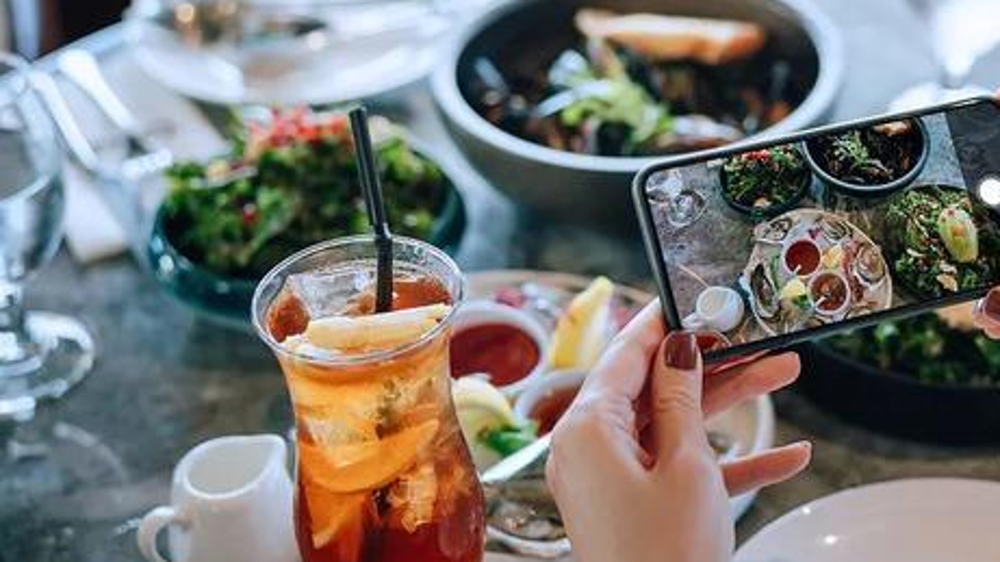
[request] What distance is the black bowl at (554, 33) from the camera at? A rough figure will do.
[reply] Approx. 51 in.
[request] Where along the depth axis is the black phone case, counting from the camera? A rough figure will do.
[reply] Approx. 39 in.
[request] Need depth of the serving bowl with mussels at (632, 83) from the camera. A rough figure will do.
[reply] Approx. 50 in.
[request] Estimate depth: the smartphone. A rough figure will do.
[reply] Approx. 39 in.
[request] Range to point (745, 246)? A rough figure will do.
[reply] Approx. 39 in.
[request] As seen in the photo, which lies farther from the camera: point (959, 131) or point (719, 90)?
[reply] Point (719, 90).
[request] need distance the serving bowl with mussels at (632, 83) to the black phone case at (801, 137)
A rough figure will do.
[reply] Approx. 11 in.
